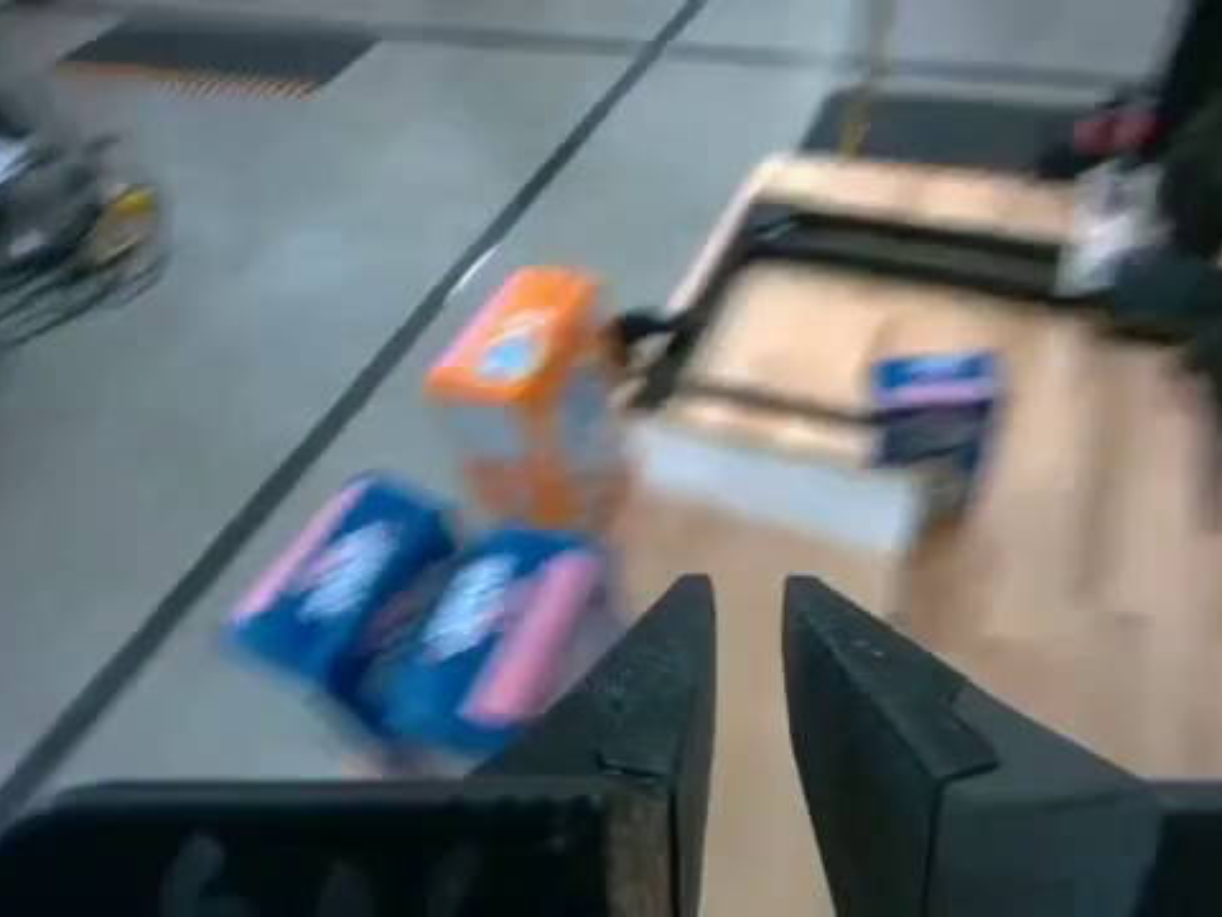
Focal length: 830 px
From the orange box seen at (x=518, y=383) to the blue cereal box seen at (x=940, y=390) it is 27.2 cm.
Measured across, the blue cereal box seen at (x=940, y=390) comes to 6.8 cm.
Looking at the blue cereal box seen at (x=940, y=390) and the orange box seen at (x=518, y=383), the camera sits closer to the orange box.
